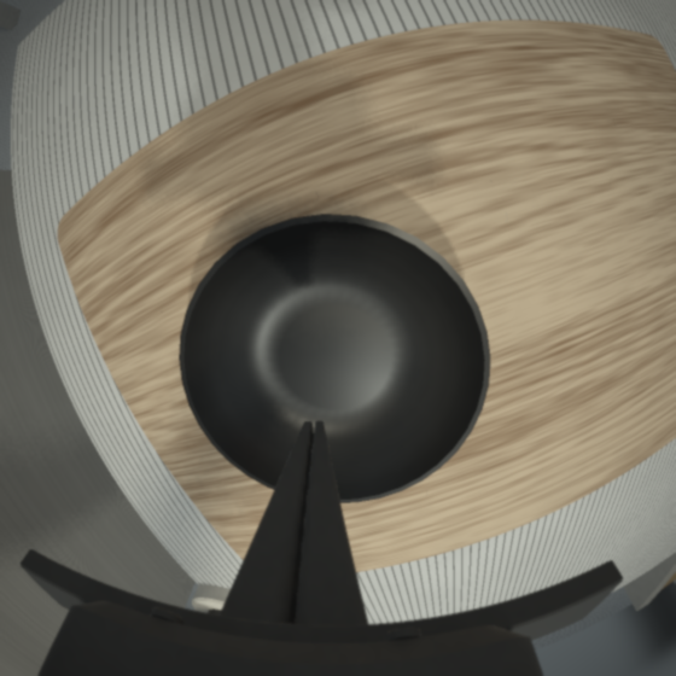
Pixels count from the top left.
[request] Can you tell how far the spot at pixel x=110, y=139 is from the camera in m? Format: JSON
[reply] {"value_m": 0.145}
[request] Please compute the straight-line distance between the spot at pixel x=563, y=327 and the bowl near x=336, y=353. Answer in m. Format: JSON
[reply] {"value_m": 0.139}
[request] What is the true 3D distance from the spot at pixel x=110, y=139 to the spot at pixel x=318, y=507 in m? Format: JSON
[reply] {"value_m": 0.234}
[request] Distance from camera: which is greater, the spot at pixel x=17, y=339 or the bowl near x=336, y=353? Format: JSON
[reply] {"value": "spot at pixel x=17, y=339"}
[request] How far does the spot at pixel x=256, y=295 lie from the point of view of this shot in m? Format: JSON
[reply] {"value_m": 0.157}
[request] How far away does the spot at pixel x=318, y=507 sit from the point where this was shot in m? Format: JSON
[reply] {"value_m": 0.065}
